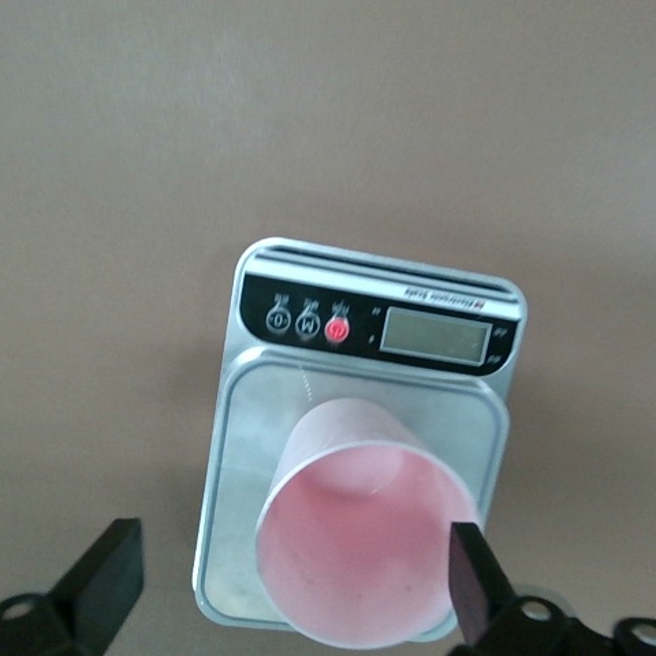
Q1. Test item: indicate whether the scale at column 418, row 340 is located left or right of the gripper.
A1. That's right.

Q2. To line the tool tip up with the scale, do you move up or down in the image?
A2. Camera frame says up.

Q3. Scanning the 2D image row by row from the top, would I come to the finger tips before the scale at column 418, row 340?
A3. No.

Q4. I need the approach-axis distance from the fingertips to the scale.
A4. About 10.6 centimetres, forward only.

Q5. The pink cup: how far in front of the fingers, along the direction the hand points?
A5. About 9.8 centimetres along the axis.

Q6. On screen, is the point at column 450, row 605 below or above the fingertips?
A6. In the 2D image, the point at column 450, row 605 is below the fingertips.

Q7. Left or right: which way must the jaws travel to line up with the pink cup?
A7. right

